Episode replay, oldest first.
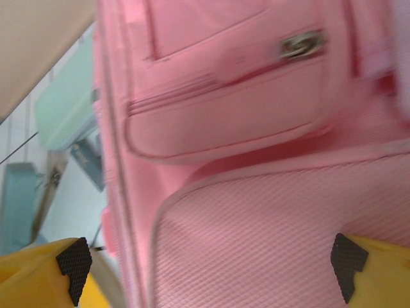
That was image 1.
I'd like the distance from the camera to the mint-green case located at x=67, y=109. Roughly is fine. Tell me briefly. The depth is 291 mm.
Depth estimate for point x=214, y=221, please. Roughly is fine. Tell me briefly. Roughly 124 mm from the viewpoint.
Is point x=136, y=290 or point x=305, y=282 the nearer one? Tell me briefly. Closer: point x=305, y=282
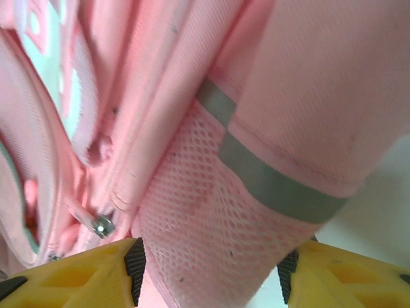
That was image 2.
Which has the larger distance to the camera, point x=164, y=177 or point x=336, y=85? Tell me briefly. It's point x=164, y=177.
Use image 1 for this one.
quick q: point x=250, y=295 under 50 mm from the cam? no
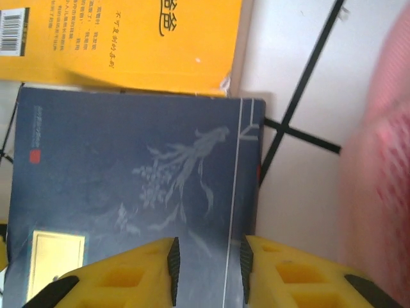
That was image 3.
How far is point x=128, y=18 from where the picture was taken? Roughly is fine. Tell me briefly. I'd estimate 143 mm.
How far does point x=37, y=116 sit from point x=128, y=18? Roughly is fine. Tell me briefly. 76 mm
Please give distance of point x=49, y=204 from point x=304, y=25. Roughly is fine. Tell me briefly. Roughly 164 mm in a straight line.
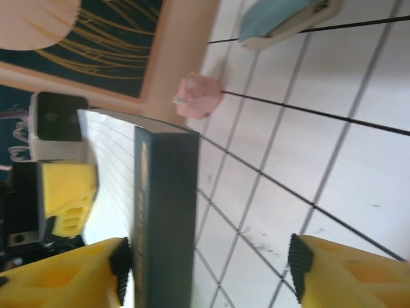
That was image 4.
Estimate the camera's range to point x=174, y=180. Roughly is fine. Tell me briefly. I'd say 67 mm.
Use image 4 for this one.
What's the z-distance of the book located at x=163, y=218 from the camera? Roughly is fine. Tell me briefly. 69 mm from the camera.
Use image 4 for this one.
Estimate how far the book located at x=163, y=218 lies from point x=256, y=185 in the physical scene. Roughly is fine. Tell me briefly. Best guess: 317 mm.
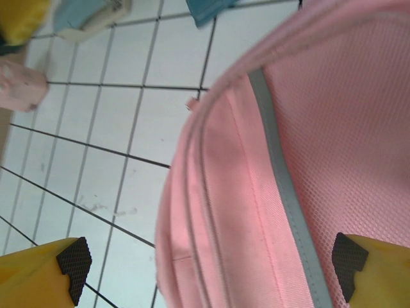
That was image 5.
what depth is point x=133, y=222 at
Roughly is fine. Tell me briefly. Depth: 337 mm.
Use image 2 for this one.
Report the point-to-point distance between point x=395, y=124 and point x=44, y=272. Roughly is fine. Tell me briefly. roughly 96 mm
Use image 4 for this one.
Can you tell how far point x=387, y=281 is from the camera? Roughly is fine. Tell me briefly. Looks like 63 mm.
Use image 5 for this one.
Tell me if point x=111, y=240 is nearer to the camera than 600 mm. yes
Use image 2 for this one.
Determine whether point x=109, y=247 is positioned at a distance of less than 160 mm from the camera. yes
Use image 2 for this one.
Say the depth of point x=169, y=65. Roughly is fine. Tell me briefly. It's roughly 86 mm from the lens.
